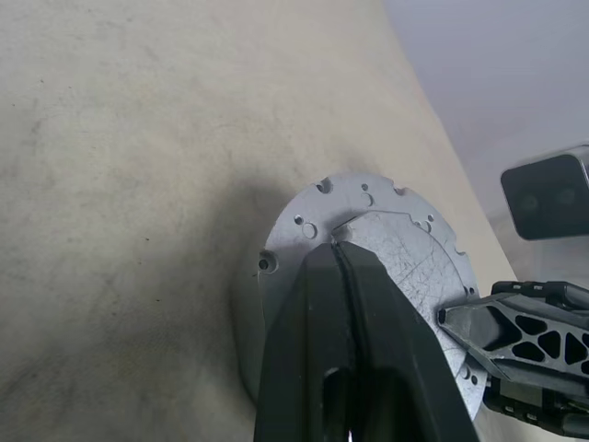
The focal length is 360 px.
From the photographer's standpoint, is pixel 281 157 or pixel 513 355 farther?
pixel 281 157

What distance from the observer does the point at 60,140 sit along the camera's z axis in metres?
0.086

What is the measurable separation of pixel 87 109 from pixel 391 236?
9.5cm

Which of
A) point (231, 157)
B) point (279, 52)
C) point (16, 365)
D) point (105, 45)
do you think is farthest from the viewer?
point (279, 52)

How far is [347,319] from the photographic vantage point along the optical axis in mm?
65

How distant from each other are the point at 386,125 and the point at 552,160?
174 millimetres

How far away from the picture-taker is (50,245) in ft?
0.244

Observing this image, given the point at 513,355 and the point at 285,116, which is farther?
the point at 285,116

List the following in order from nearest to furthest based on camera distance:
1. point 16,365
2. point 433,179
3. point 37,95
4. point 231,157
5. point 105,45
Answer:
point 16,365
point 37,95
point 105,45
point 231,157
point 433,179

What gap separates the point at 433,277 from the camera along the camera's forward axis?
0.395 feet

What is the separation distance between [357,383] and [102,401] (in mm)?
50

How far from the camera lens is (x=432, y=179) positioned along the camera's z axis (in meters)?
0.335

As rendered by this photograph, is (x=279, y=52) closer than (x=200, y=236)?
No

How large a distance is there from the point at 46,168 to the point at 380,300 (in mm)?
78

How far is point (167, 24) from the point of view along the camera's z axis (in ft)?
0.440

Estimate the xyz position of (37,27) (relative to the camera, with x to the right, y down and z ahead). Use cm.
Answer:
(-6.7, -5.1, 9.4)

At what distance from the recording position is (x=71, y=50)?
9.8 cm

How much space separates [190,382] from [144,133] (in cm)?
7.0

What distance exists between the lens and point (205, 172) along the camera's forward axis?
0.117 m

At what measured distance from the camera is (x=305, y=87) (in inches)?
8.05

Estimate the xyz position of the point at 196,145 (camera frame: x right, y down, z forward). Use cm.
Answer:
(-3.2, -2.6, 11.9)

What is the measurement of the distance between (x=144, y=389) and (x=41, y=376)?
20 mm

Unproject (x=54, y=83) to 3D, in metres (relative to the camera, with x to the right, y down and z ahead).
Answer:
(-0.060, -0.035, 0.090)
